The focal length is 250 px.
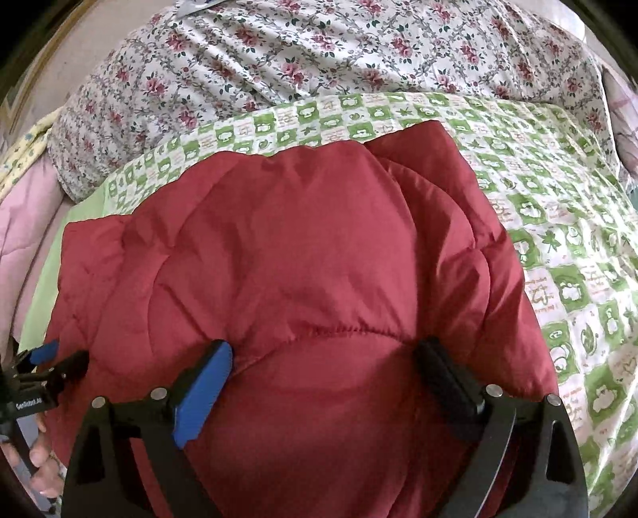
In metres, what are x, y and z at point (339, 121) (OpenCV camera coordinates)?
(0.026, -0.248, 0.345)

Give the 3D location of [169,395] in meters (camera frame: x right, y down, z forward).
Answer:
(-0.051, 0.041, 0.062)

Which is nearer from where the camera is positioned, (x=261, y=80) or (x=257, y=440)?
(x=257, y=440)

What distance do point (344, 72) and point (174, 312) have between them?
45.6 cm

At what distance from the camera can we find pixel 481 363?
0.09 meters

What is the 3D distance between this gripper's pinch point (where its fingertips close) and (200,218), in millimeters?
101

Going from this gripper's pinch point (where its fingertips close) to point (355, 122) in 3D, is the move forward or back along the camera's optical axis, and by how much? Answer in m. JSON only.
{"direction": "forward", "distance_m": 0.207}

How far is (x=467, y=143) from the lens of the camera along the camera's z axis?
0.881ft

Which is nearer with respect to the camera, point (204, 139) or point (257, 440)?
point (257, 440)

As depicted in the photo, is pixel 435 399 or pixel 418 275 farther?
pixel 418 275

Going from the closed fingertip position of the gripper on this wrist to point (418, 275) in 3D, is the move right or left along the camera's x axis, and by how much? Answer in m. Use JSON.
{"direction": "right", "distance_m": 0.043}

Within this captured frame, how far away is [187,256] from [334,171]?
9.2 centimetres

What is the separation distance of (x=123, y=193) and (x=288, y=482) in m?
0.67

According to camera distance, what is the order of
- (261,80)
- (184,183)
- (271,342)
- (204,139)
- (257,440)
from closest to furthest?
(257,440), (271,342), (184,183), (261,80), (204,139)

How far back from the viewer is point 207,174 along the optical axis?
14.7cm

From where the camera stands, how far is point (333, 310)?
0.323 ft

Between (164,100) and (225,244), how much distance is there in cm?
47.8

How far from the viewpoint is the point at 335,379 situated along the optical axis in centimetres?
8.8

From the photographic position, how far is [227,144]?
0.39m

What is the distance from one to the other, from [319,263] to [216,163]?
11.6cm

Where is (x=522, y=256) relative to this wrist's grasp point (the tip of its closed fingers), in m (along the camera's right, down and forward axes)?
(0.167, -0.050, 0.028)

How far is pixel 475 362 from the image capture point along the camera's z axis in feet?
0.29

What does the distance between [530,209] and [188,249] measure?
0.30 meters

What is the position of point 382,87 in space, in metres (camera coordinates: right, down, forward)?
(0.109, -0.343, 0.348)

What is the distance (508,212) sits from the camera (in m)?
0.18

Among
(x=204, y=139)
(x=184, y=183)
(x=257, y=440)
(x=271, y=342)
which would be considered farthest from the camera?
(x=204, y=139)

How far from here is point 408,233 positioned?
113 mm
